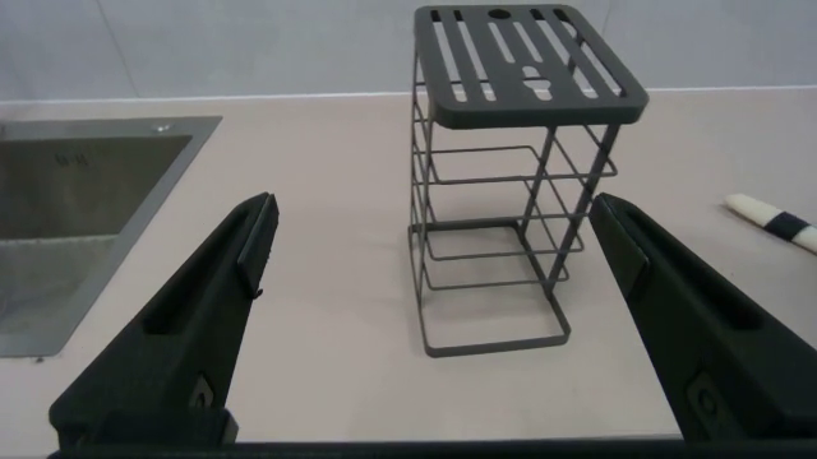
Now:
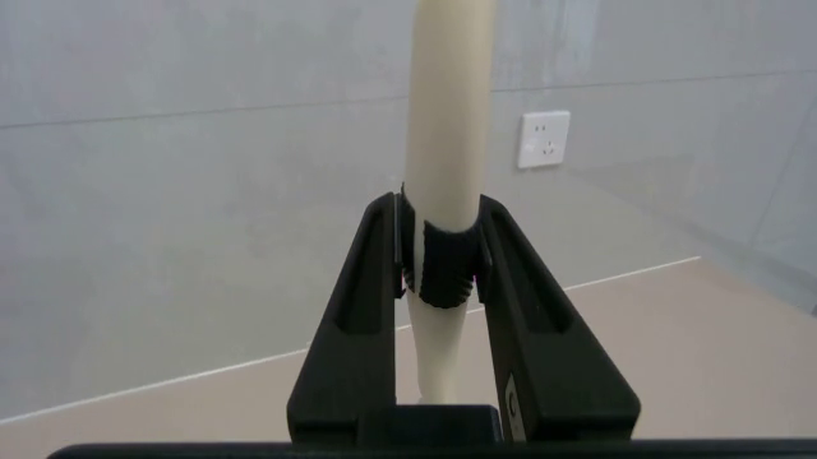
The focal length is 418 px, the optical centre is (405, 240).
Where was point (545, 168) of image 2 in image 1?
out of view
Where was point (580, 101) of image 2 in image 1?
out of view
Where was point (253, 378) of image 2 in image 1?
[398, 95]
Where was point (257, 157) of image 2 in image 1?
out of view
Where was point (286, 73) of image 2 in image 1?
out of view
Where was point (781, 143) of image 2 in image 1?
out of view
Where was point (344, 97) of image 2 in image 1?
out of view
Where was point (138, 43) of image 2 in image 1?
out of view
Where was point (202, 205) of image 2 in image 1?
out of view
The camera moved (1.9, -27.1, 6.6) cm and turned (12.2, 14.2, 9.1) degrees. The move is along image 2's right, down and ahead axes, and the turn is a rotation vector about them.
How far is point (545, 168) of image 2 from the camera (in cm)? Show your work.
Same point in image 1: out of view, so can't triangulate
Estimated depth ≈ 65.1 cm
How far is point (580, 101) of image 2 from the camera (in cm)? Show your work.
Same point in image 1: out of view, so can't triangulate
Estimated depth ≈ 61.5 cm
